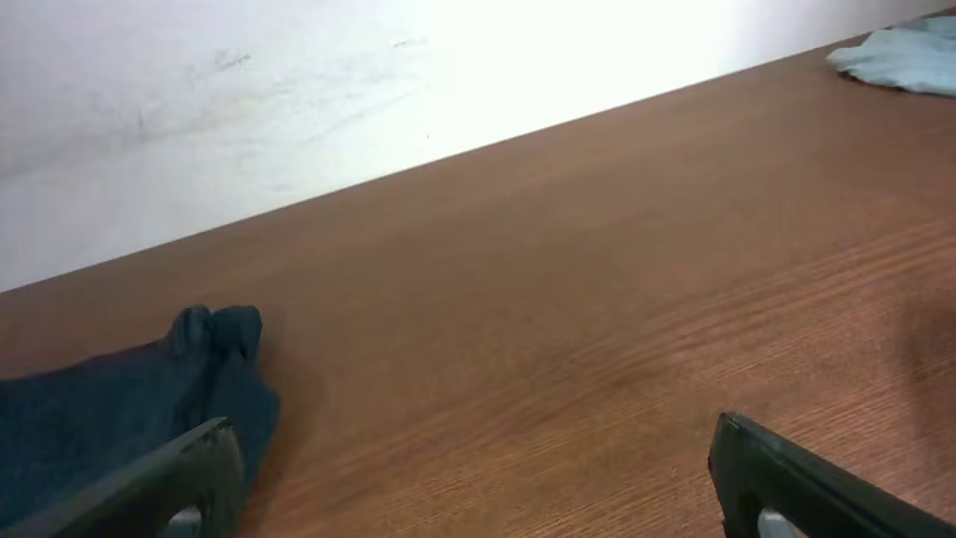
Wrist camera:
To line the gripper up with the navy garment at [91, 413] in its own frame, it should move 26.3 cm to the left and 15.8 cm down.
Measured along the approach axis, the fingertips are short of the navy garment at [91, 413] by 17.7 cm.
